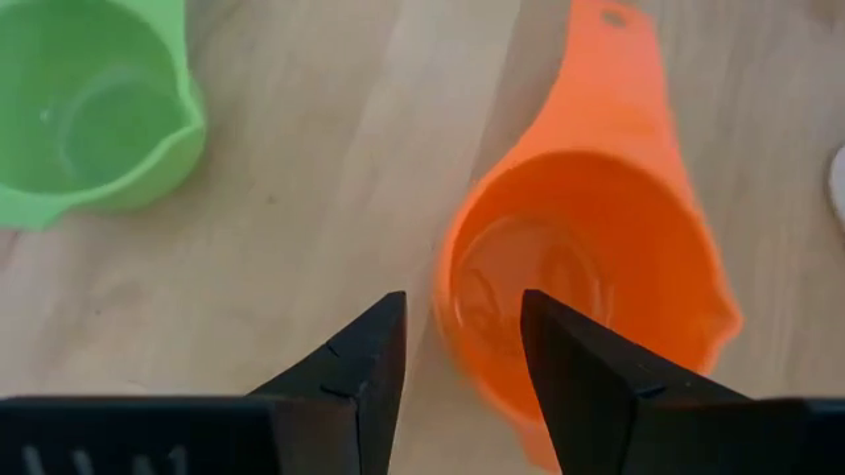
> What vertical correction in the tool frame aligns the tool tip with the translucent green cup near (91, 112), in centimetres? Round it. Write numbers in words.
up by five centimetres
> In gripper-forward terms, how far away is the orange cup near (581, 284) from the tips, in centimetres? Round it. Write numbers in words.
four centimetres
> If I wanted my jaws lined up with the translucent green cup near (91, 112), how far would I slide sideways, in centimetres? Round it. Write numbers in words.
left by twelve centimetres
> Which direction and how far sideways to align the fingertips with the orange cup near (581, 284), in centimetres? Round it. Write numbers in words.
right by four centimetres
